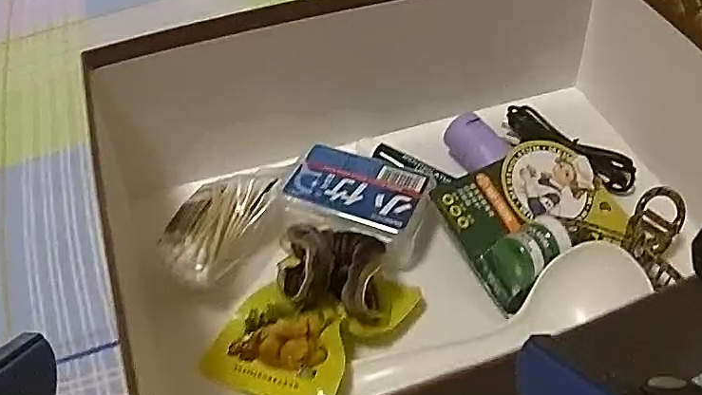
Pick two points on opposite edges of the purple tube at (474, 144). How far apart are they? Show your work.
Physical size ≈ 3.8 cm
Edge pixels: (449, 124), (496, 162)
Size in pixels = sqrt((496 - 449)^2 + (162 - 124)^2) = 60 px
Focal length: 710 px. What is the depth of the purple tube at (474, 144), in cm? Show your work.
Distance from the camera = focal length * physical size / size in pixels = 710 * 3.8 / 60 = 45.0 cm
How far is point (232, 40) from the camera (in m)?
0.39
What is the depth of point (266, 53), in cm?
40.5
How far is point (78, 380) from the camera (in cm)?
35.7
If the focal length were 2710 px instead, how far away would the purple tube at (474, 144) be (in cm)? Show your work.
Distance from the camera = focal length * physical size / size in pixels = 2710 * 3.8 / 60 = 171.6 cm
